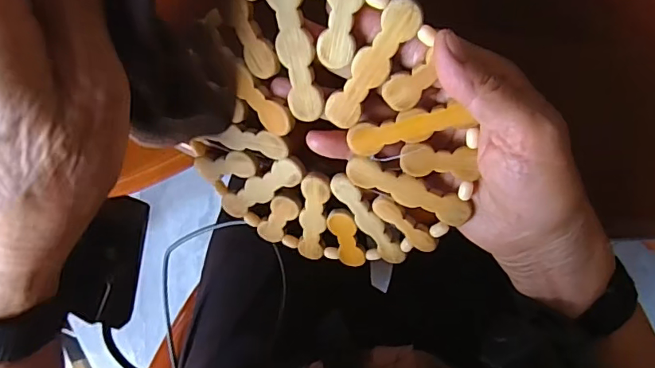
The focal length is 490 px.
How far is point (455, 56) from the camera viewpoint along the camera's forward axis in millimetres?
200

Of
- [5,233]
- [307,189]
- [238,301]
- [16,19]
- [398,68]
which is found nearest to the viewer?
[16,19]

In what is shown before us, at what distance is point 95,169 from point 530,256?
0.205 metres

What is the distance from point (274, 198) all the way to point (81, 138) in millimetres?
114

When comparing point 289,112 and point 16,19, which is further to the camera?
point 289,112

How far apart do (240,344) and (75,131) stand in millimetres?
316

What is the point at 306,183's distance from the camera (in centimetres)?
26.9

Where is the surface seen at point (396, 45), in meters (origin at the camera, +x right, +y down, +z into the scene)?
(0.031, -0.061, 0.215)

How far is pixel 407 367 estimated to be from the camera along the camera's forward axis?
347 millimetres

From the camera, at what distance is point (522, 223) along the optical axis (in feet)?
0.729

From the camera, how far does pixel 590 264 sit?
0.237m

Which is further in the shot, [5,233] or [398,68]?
[398,68]

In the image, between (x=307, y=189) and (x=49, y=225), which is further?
(x=307, y=189)

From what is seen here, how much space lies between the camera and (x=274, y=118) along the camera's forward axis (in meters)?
0.246

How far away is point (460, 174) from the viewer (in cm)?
23.7

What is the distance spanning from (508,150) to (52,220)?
0.185 meters

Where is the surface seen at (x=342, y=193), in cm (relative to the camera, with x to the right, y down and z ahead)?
(0.9, 0.5, 26.2)

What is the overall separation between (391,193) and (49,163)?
0.146m

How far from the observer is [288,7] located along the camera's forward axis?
219 millimetres

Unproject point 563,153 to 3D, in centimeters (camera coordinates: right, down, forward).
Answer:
(10.3, -1.3, 20.3)

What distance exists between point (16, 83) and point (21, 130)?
0.051 ft

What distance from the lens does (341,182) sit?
26.0 centimetres

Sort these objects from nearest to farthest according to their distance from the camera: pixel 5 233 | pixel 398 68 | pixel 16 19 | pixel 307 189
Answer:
pixel 16 19
pixel 5 233
pixel 398 68
pixel 307 189
